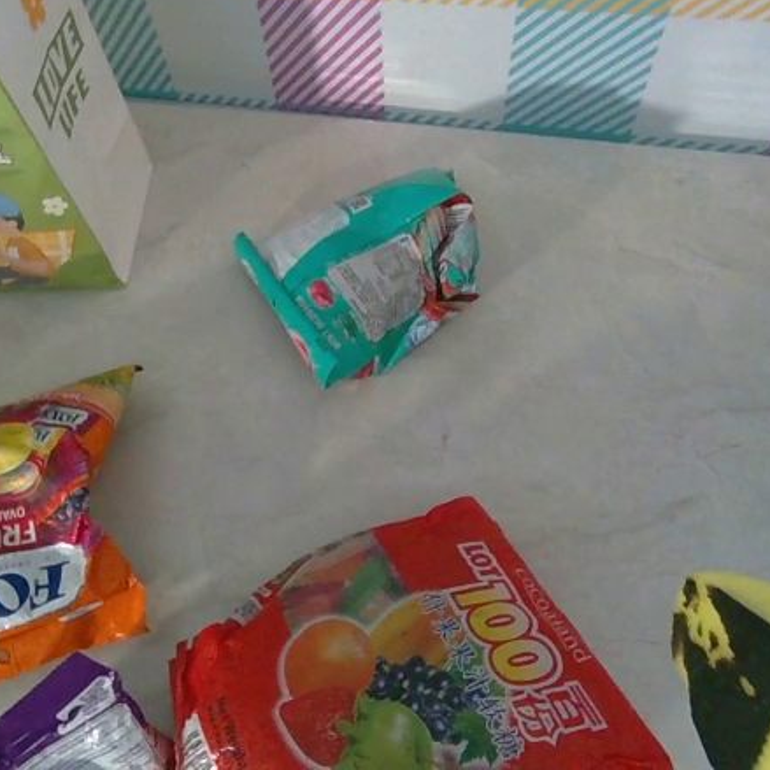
> If the orange packet seen at (2,514) and the green packet seen at (360,279) were both pushed rightward across the camera's view, which of the green packet seen at (360,279) or the orange packet seen at (2,514) would be in the lead?
The green packet.
> If you slide a card upward over the picture from the bottom, which of the purple packet seen at (76,721) or the orange packet seen at (2,514) disappears later?
The orange packet.
> In this frame rotated by 180 degrees, is the purple packet seen at (76,721) to the right or left of the red packet seen at (407,648)?
Right.
> Suppose a laser rangefinder on the camera measures both. Which reflection returns sooner, the green packet seen at (360,279) or the red packet seen at (407,648)?
The red packet.
> Reading the photo right to left like a line of Arabic text, do you come to the purple packet seen at (76,721) after or before the photo's centre?
After.
> Plotting raw top-origin pixel (x, y) centers on a standard y-up chart, which point sits nearer the chart's bottom, the red packet seen at (407,648) or the green packet seen at (360,279)?
The green packet.
